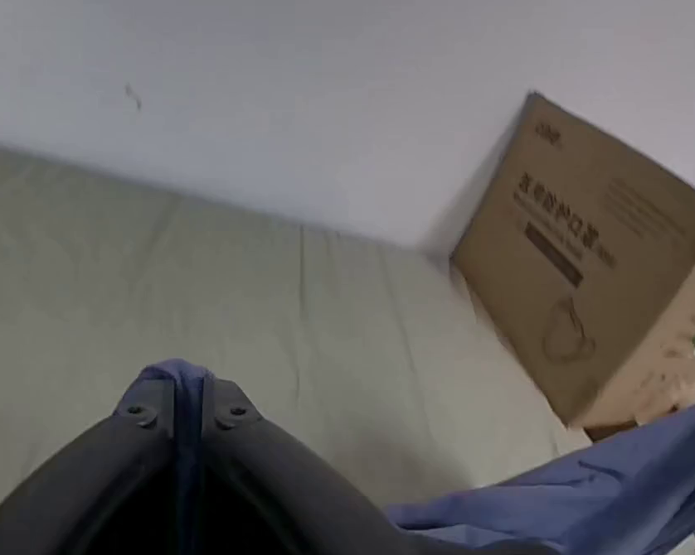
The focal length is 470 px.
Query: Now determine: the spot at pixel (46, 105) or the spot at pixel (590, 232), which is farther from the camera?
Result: the spot at pixel (590, 232)
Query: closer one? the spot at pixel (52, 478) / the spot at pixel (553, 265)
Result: the spot at pixel (52, 478)
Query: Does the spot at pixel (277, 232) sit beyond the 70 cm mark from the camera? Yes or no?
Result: yes
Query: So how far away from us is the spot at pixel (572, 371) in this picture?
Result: roughly 93.4 cm
